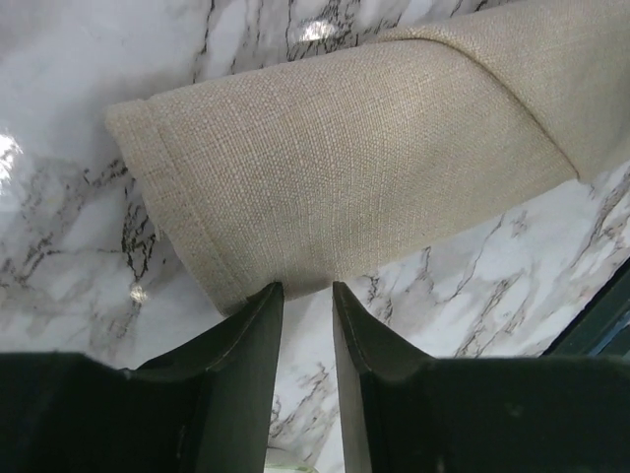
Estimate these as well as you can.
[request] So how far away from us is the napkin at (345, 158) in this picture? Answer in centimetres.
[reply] 11.6
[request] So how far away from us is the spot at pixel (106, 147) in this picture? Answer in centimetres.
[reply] 10.9
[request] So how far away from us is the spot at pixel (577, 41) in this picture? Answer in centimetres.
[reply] 14.0
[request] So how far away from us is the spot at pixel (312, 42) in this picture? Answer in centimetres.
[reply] 12.0
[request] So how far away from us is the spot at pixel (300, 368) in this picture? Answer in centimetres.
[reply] 18.9
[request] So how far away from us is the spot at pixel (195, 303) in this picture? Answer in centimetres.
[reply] 14.6
